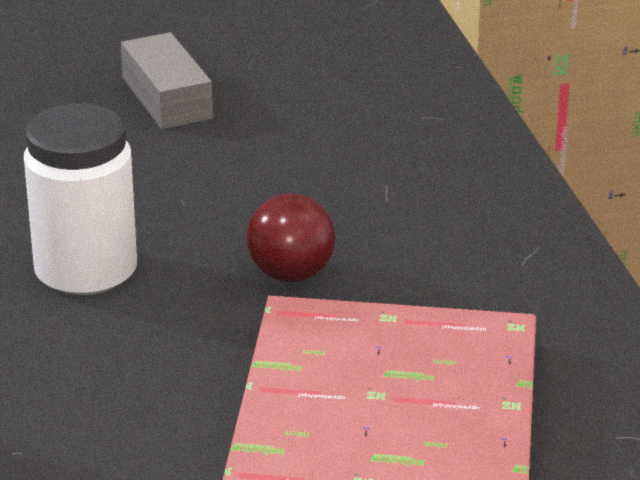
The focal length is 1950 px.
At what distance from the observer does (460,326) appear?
118.0cm

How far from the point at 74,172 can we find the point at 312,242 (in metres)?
0.16

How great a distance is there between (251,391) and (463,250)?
229 mm

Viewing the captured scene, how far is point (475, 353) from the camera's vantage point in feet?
3.79

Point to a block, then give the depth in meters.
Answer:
(166, 80), 1.424 meters

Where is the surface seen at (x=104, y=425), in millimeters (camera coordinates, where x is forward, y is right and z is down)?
(1134, -126, 108)

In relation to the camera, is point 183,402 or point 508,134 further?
point 508,134

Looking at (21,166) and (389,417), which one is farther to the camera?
(21,166)

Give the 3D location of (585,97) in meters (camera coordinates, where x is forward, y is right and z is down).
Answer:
(2.269, 0.309, -0.166)

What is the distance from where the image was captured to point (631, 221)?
7.821ft

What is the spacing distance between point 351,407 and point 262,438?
0.189 ft

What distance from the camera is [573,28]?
87.18 inches

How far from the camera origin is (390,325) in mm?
1180

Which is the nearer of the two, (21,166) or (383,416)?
(383,416)

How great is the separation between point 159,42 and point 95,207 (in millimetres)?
299

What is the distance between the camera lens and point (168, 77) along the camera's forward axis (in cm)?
142.8

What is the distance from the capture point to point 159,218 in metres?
1.32

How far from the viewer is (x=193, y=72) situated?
1435 mm
